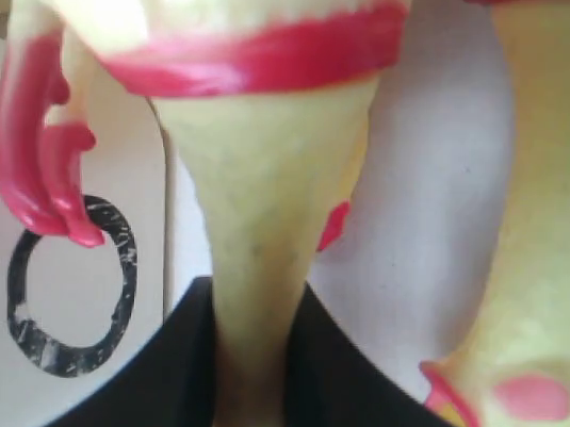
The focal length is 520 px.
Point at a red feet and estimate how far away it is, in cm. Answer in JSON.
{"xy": [37, 186], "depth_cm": 12.7}
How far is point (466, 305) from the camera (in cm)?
16.9
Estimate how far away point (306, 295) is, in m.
0.105
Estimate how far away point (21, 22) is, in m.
0.131
